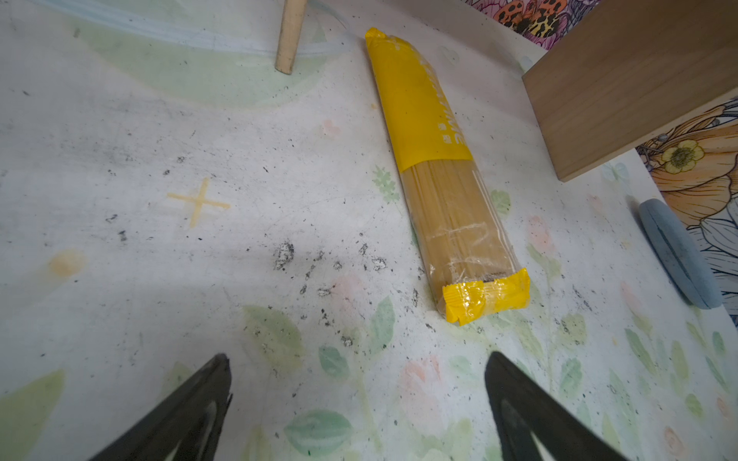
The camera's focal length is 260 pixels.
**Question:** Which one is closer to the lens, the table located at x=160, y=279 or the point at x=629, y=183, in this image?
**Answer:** table located at x=160, y=279

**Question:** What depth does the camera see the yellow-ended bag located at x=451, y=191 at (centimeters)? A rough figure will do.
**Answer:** 22

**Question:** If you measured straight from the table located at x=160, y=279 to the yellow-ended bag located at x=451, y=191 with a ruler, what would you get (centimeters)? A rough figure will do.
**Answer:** 21

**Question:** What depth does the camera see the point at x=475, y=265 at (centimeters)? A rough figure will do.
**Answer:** 20

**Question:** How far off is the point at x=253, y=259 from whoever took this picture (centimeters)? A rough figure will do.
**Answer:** 16

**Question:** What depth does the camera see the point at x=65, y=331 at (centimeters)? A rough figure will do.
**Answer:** 12

